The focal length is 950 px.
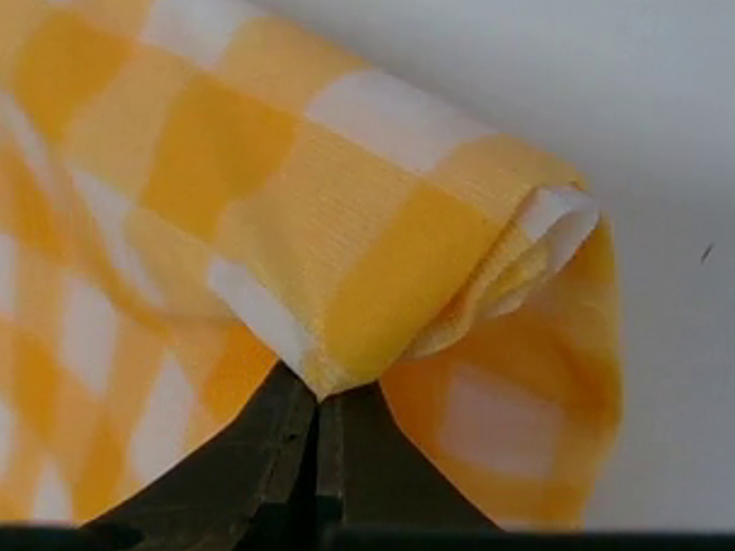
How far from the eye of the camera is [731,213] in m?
0.33

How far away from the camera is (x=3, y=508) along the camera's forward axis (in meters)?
0.28

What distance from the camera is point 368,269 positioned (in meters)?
0.13

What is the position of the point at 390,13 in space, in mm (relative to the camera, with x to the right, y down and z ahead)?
(8, -95, 341)

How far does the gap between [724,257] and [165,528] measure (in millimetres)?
285

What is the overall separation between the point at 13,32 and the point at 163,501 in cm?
17.7

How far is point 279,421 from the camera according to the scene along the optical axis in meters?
0.11

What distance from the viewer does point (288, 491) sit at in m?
0.09

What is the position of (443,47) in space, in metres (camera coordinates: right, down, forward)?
(0.027, -0.082, 0.338)

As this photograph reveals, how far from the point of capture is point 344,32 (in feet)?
1.13

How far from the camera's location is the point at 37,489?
271 mm

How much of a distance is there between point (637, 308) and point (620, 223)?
1.17 inches

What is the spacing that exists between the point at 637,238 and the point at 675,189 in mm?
21

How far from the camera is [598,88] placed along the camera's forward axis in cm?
33.0

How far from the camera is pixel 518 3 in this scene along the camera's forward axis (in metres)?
0.33

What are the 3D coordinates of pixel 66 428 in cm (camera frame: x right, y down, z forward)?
(-8.2, 4.2, 26.1)
